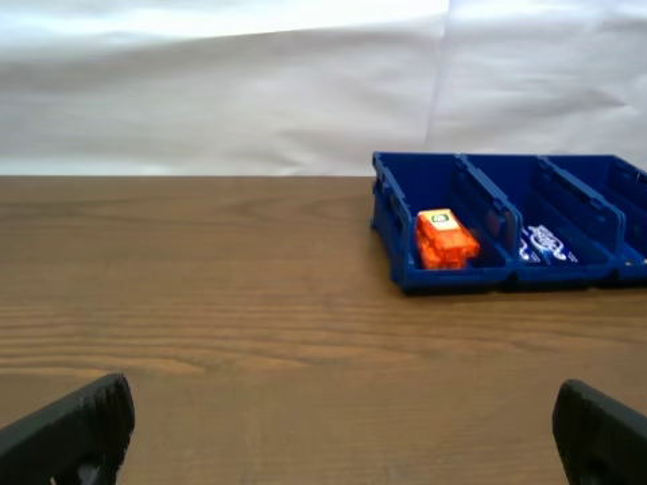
Query: What is the lateral distance, with direction, from the gripper tips to the orange candy, in metres?
Result: Right by 0.083 meters
Query: Is the orange candy still farther away than 0.22 meters along the line the tool tip is pointing?
Result: Yes
